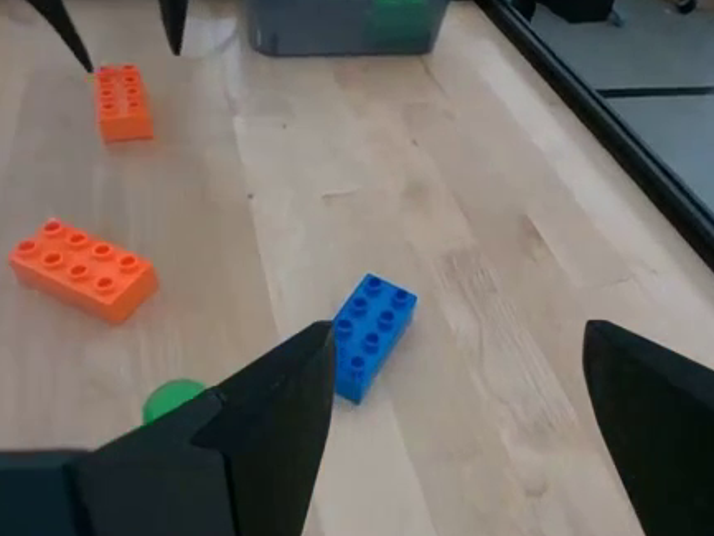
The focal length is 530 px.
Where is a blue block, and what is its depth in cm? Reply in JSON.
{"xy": [373, 320], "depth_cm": 27.2}
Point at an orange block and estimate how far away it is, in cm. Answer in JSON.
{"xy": [65, 261], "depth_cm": 26.4}
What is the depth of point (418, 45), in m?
0.50
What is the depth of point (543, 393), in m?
0.28
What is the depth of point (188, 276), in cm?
29.5
